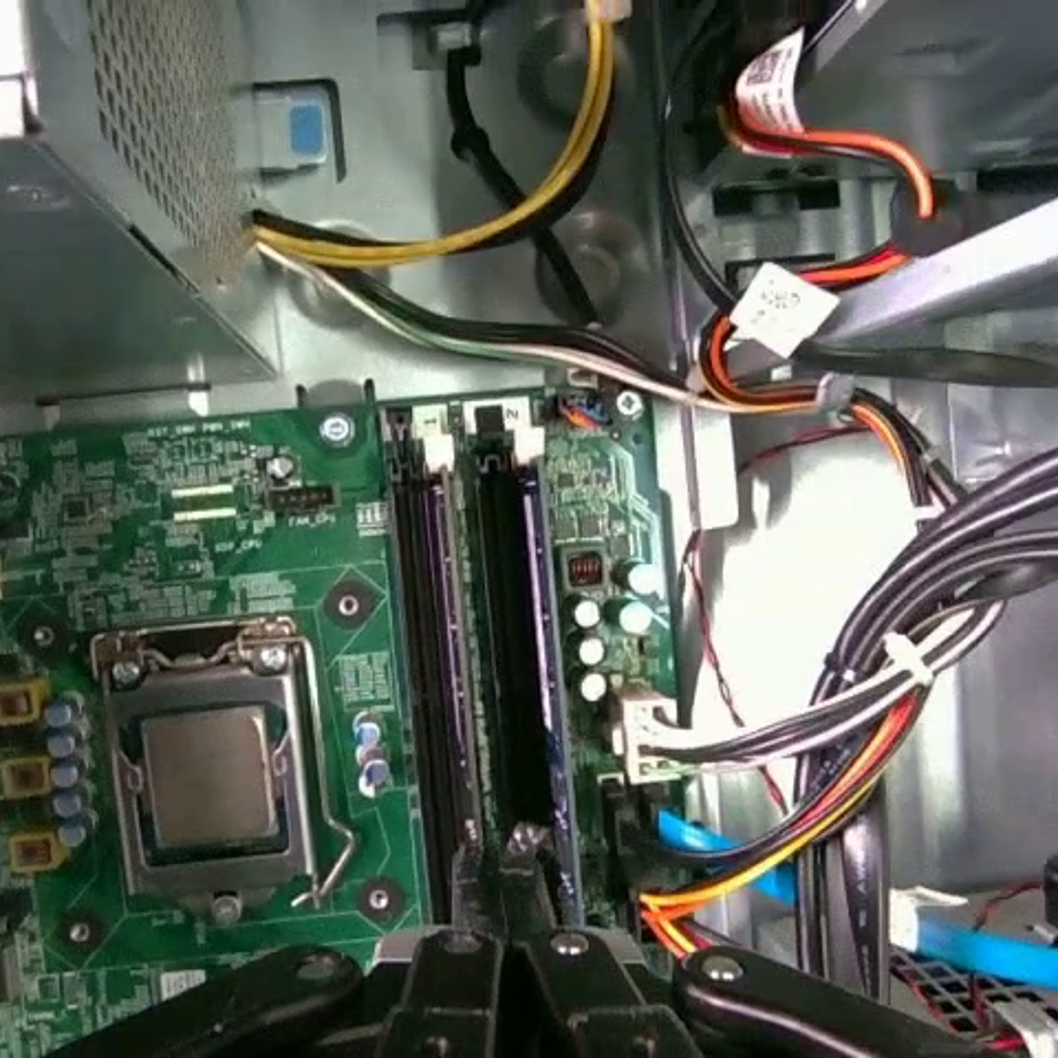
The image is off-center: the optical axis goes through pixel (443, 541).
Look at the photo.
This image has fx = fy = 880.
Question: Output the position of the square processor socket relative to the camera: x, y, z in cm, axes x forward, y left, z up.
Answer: (21.1, 5.7, -5.8)

